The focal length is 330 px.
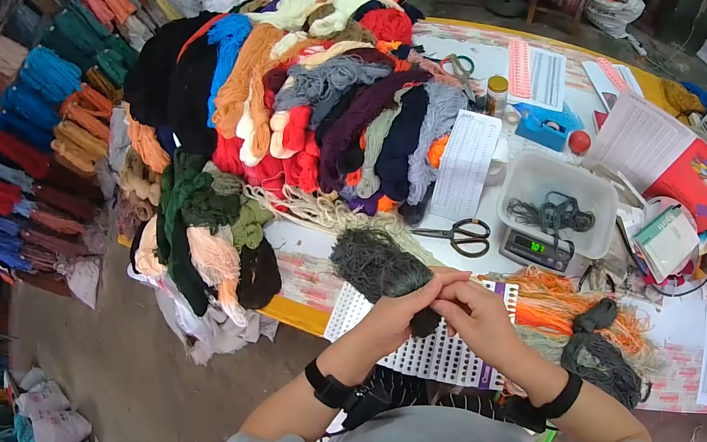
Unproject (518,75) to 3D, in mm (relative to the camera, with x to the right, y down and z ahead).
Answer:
(529, -509, 944)

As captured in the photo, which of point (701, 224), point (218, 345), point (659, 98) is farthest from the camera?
point (218, 345)

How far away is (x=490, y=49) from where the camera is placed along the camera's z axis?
1.011m

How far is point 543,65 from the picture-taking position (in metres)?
0.935

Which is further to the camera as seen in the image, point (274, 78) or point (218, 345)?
point (218, 345)

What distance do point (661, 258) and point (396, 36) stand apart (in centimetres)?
102.9

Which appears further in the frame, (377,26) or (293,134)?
(377,26)

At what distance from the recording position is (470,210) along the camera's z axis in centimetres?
81.4

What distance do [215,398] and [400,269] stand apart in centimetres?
167.0

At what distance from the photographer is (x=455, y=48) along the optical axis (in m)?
1.041

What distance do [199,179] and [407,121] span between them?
562 millimetres

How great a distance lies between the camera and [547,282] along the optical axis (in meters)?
0.676

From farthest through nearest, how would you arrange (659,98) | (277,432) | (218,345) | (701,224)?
(218,345) > (659,98) > (701,224) > (277,432)

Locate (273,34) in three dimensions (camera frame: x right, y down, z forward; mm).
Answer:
(-258, -548, 850)

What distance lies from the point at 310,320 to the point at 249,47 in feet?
2.488

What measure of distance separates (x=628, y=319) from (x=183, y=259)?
4.053 feet

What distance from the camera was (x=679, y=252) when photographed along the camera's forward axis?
537 millimetres

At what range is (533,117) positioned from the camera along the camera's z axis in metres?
0.820

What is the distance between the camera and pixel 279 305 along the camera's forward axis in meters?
0.871

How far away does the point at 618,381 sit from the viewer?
54.6cm

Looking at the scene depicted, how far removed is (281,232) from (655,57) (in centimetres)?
272.9

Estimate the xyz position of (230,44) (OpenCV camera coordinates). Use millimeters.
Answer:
(-373, -503, 810)
